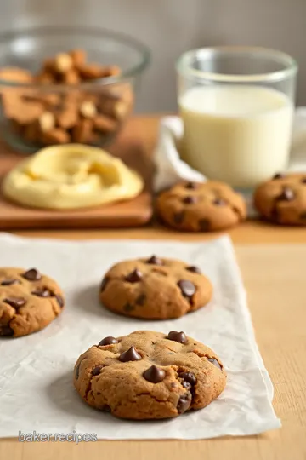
The photo places the chocolate chip cookie seen at 149,375 at a depth of 61 cm.
A straight line from point 87,209 to the chocolate chip cookie seen at 149,375 would be 25 cm long.
The distance from the camera to the glass of milk seen at 236,112 is 86 cm.
Point 87,209 is at a depth of 84 cm.
Point 236,56 sits 92 cm from the camera.
